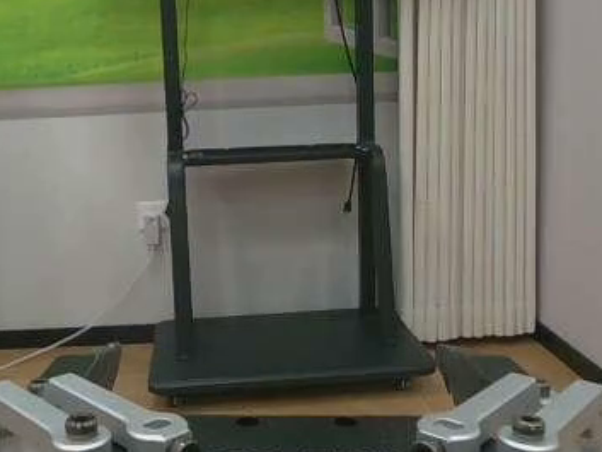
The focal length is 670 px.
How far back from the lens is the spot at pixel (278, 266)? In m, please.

2.007

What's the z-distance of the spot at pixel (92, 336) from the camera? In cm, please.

196.0

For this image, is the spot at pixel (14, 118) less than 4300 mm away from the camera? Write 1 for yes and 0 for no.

1

